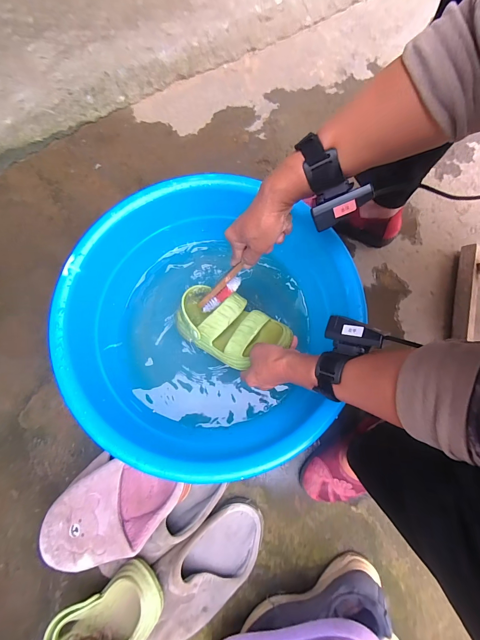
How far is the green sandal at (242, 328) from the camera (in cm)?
52.9
